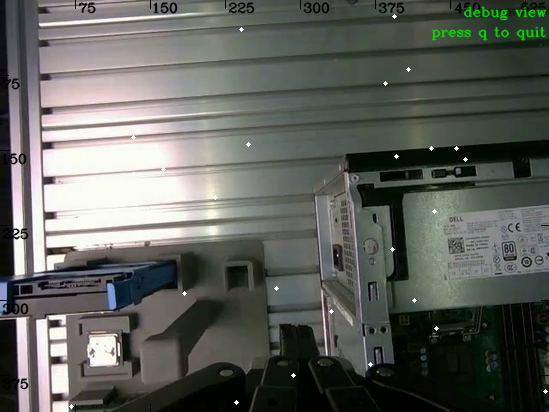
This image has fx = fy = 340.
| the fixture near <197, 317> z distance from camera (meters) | 0.32 |
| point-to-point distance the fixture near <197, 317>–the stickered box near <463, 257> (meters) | 0.23 |
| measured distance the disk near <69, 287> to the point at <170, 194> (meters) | 0.17 |
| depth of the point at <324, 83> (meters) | 0.38 |
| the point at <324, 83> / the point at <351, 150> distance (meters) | 0.08 |
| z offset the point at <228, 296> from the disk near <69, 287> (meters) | 0.15 |
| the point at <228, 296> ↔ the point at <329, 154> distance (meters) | 0.19 |
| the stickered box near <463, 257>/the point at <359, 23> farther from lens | point at <359, 23> |
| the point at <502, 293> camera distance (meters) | 0.21 |
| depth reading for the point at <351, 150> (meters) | 0.38 |
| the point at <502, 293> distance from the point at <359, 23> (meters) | 0.32 |
